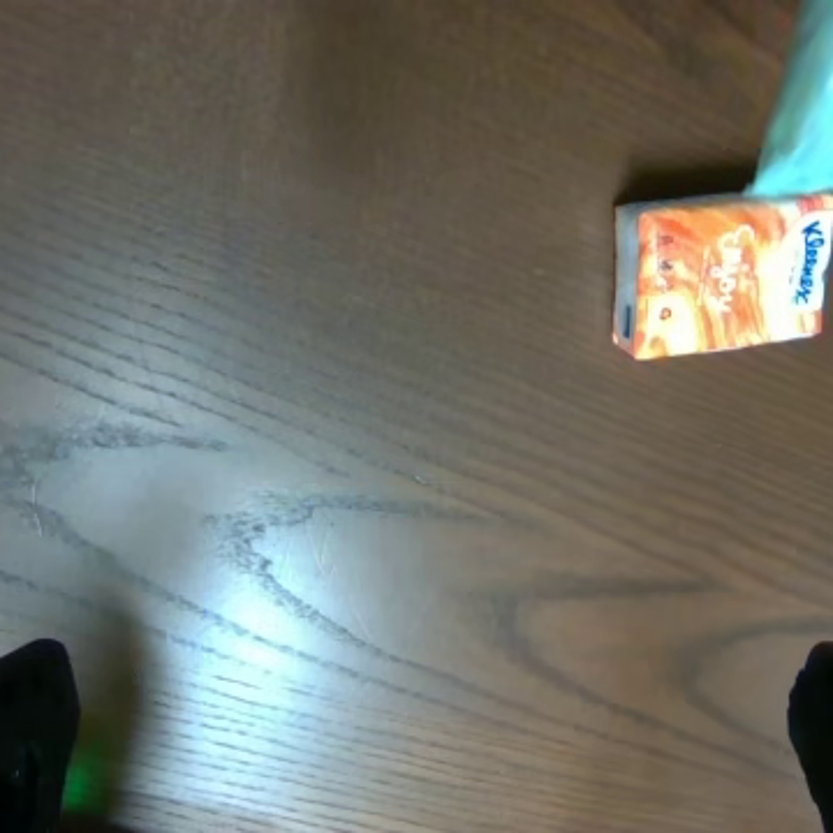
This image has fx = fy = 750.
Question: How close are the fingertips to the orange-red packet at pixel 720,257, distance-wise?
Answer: 8.3 inches

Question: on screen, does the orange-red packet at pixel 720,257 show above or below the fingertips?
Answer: above

